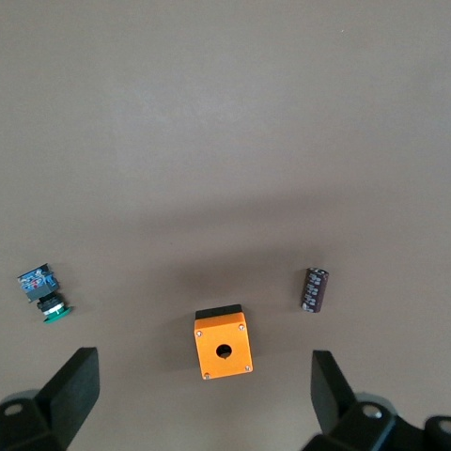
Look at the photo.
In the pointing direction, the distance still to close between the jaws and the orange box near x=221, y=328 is 0.323 m.
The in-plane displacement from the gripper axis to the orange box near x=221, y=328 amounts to 0.002 m left and 0.117 m down.
